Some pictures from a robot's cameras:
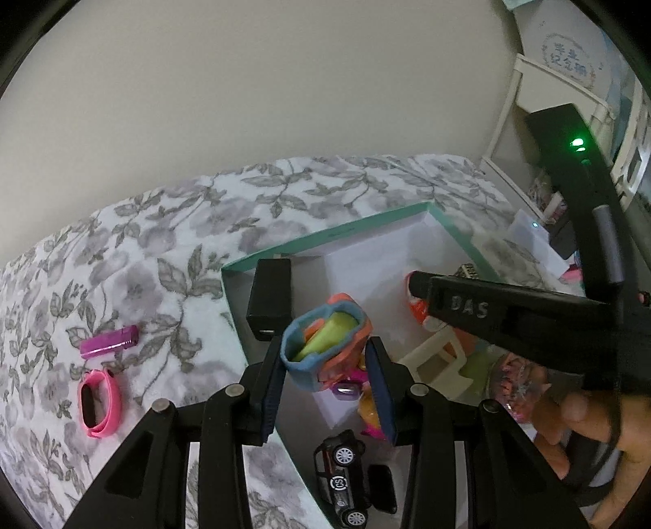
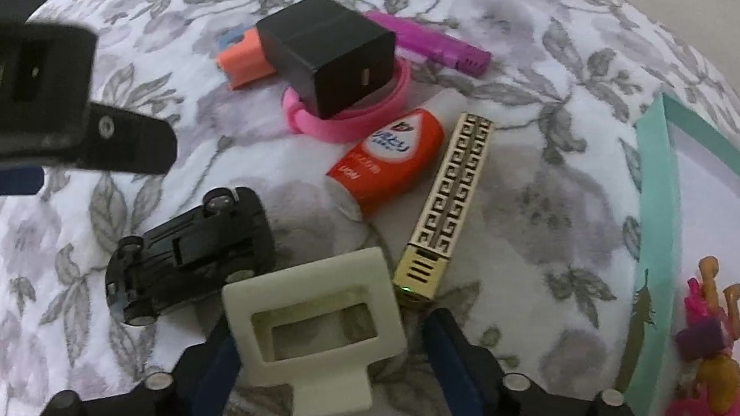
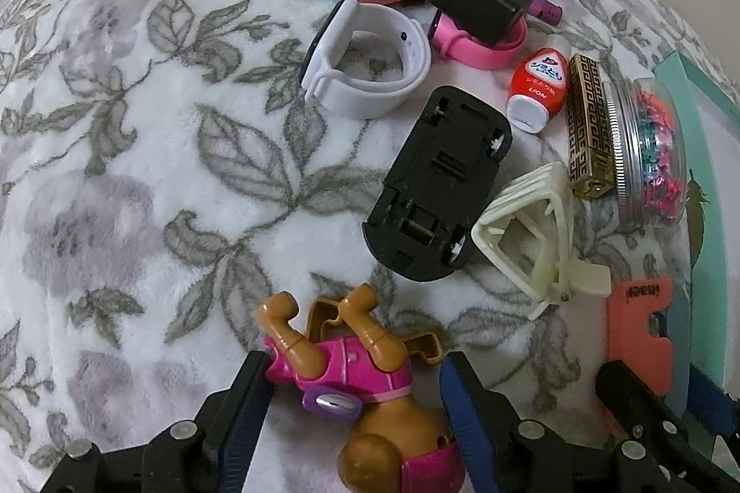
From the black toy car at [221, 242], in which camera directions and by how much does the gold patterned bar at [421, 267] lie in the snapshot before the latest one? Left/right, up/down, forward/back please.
right by 2.6 inches, down by 0.3 inches and back by 0.2 inches

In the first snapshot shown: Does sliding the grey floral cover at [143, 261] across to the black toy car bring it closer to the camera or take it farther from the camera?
closer

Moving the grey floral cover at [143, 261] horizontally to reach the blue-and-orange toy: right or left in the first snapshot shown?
right

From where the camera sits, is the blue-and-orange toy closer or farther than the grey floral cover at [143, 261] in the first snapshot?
closer

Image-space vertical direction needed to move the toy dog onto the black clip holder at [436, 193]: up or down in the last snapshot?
up

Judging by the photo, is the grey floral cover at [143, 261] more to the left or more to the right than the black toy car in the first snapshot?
left

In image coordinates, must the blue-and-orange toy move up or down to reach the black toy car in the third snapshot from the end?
down

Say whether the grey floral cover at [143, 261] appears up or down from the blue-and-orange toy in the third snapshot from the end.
up

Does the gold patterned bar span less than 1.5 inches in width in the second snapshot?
yes

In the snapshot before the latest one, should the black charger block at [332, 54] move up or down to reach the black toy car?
down

